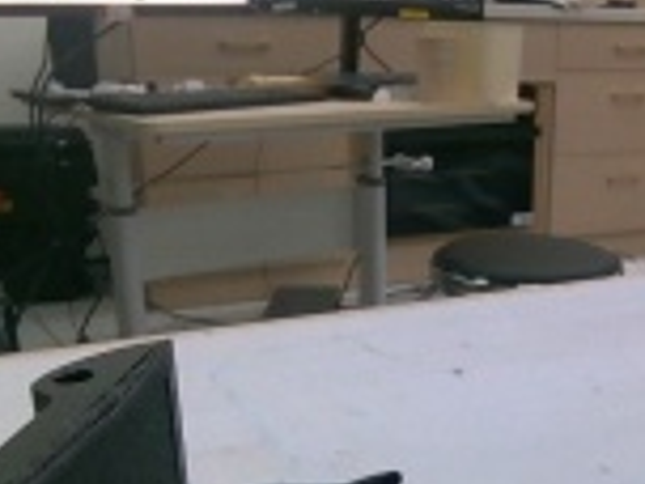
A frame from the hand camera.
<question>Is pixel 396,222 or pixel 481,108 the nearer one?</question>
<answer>Pixel 481,108</answer>
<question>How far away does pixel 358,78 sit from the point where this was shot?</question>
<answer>6.3 feet</answer>
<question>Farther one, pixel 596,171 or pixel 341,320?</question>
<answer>Pixel 596,171</answer>
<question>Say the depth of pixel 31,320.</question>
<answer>8.5 feet</answer>
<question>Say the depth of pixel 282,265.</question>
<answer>8.9 feet</answer>
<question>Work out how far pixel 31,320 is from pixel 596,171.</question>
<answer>5.9 feet</answer>
